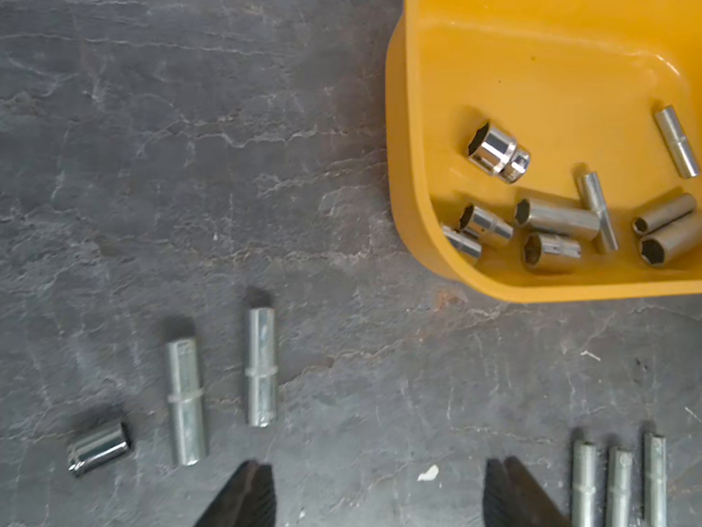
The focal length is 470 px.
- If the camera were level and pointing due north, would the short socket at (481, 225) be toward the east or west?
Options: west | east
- east
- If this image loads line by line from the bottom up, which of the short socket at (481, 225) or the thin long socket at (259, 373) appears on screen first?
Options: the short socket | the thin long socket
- the thin long socket
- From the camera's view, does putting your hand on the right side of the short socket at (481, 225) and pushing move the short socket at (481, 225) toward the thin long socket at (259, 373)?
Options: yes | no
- yes
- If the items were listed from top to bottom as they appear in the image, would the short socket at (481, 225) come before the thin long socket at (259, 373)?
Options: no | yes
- yes
